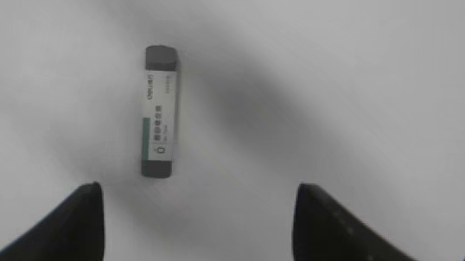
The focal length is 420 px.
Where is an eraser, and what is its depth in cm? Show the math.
Pixel: (162, 58)
Edge pixels: (156, 177), (162, 46)
Span in the image = √((162 - 156)² + (177 - 46)²) = 131 px
Physical span ≈ 6.5 cm
Distance from the camera = focal length × physical span / span in the image = 420 × 6.5 / 131 = 20.8 cm
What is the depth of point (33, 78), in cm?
20.9
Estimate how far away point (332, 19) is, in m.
0.224
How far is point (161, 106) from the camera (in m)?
0.207
